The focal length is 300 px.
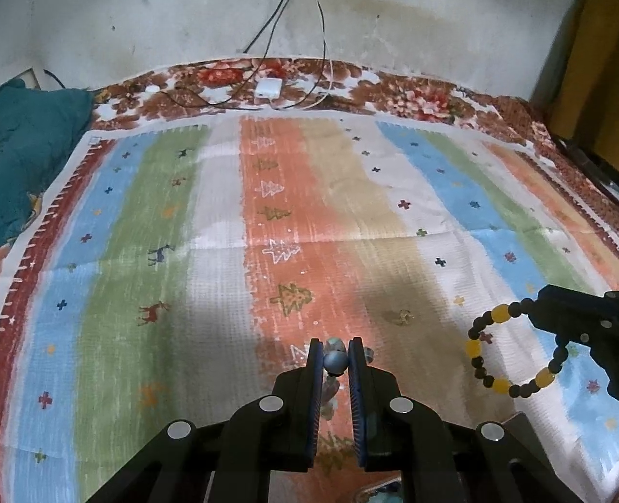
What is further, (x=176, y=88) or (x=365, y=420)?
(x=176, y=88)

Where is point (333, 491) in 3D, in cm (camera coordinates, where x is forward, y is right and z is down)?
(16.5, 1.4, 17.4)

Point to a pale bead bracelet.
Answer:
[334, 361]

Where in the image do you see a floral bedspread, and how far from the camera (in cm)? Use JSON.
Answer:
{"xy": [416, 98], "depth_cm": 81.4}

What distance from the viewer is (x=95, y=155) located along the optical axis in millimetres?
487

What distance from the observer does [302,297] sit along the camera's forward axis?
0.294 m

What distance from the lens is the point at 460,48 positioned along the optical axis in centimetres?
82.8

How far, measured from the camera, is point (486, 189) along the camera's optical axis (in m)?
0.511

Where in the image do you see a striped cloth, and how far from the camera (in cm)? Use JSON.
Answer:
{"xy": [214, 228], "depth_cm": 35.2}

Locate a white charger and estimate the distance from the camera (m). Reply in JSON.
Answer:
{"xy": [268, 88], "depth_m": 0.739}

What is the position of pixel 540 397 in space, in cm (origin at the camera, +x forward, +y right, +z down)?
(21.1, 24.0, 14.9)

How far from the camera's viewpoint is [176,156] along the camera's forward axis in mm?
476

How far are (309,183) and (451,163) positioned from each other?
336 mm

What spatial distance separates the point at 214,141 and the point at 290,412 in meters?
0.539

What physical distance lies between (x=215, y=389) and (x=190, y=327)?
0.067 m

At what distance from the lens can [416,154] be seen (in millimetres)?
570

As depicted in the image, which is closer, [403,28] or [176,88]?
[176,88]

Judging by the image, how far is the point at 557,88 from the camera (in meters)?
0.850

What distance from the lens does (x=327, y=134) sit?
57.8 cm

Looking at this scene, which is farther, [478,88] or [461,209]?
[478,88]

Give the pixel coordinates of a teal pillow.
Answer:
(1, 165)

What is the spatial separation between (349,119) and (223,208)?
1.401ft
